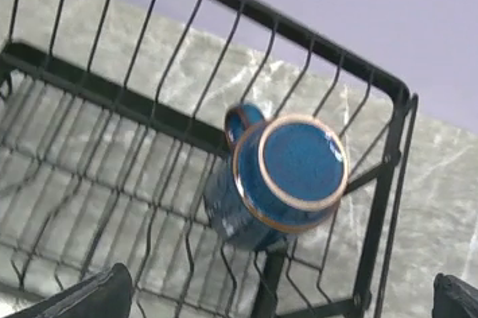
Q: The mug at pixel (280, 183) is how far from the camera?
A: The camera is 25.7 cm from the mug at pixel (280, 183).
